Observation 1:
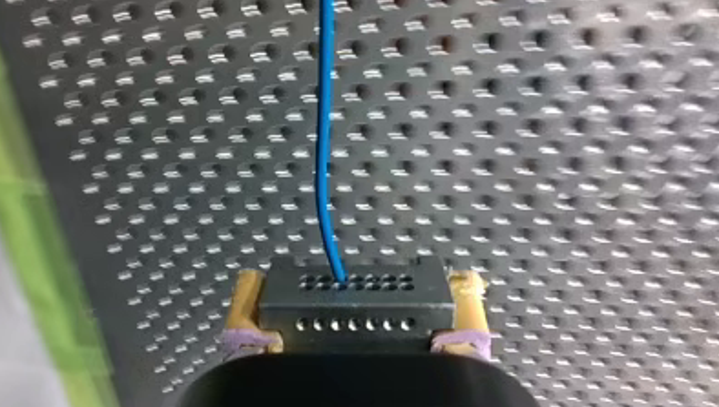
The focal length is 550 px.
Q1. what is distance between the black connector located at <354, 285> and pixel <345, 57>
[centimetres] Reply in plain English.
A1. Roughly 15.7cm in a straight line.

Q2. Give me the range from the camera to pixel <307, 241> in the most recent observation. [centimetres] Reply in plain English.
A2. Looks like 30.4cm.

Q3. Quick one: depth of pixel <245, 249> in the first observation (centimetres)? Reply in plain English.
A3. I'd say 31.3cm.

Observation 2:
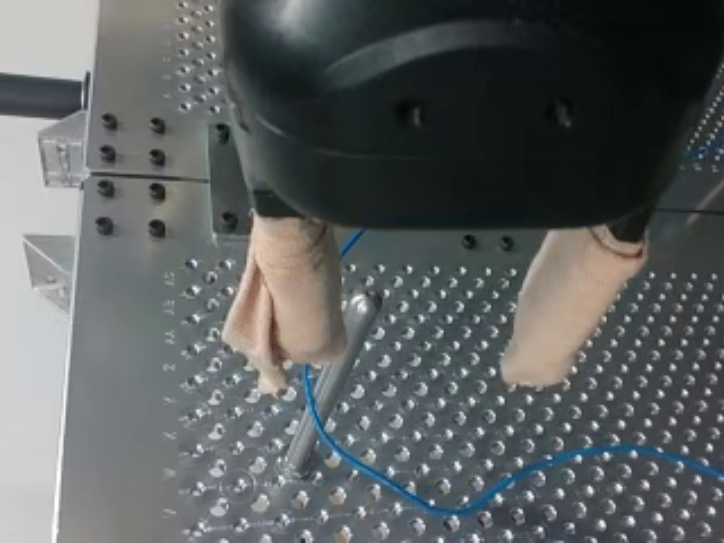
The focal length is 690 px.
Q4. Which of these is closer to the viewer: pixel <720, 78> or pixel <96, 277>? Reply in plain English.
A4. Pixel <96, 277> is in front.

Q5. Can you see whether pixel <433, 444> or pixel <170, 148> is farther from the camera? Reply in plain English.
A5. I think pixel <170, 148>.

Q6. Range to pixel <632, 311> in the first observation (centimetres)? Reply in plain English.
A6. Pixel <632, 311> in the first observation sits about 30.7cm away.

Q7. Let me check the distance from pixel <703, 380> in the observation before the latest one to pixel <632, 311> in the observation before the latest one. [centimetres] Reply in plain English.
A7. Approximately 7.3cm.

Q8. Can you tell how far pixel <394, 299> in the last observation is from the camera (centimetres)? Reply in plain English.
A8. Roughly 44.5cm.

